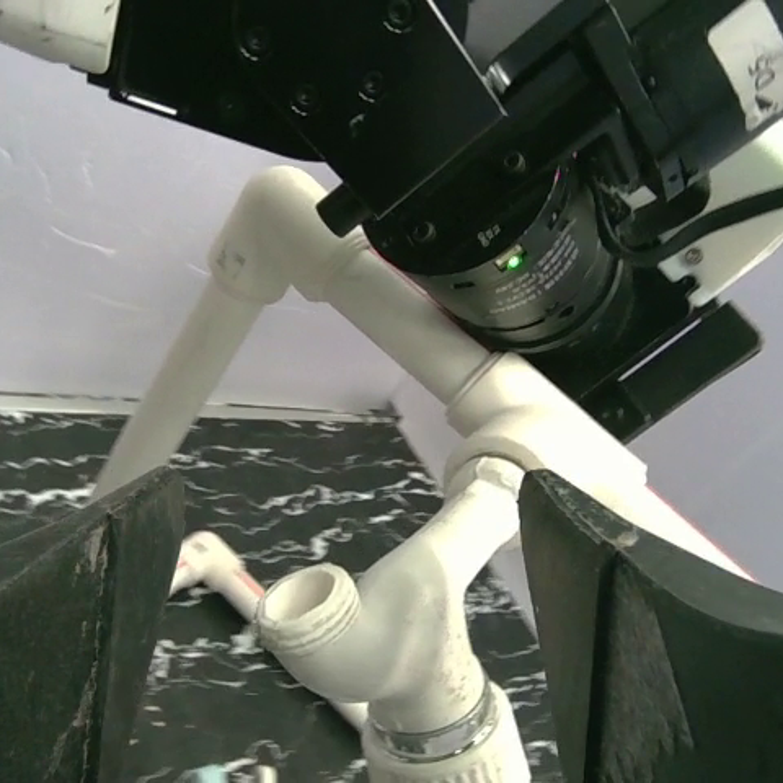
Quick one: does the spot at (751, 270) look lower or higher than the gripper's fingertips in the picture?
Higher.
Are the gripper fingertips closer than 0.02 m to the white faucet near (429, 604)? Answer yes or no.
No.
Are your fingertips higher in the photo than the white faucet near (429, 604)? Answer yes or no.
Yes.
